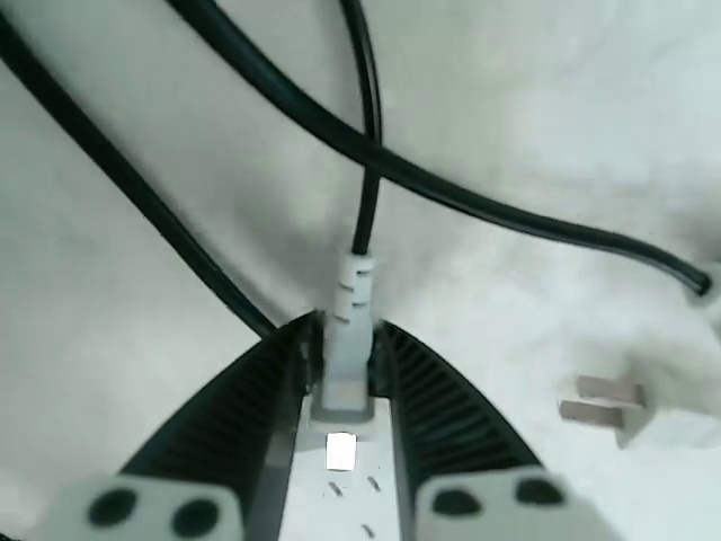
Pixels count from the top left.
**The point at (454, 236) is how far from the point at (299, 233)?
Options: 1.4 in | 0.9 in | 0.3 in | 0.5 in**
1.4 in

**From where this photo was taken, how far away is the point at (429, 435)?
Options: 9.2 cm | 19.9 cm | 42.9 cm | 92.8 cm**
9.2 cm

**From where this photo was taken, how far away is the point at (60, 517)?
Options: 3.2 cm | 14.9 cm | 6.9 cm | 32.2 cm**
6.9 cm

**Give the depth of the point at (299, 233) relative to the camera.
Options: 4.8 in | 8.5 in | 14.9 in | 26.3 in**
4.8 in

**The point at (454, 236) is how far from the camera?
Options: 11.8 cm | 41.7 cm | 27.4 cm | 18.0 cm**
11.8 cm

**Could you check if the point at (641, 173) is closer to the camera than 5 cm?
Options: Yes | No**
No

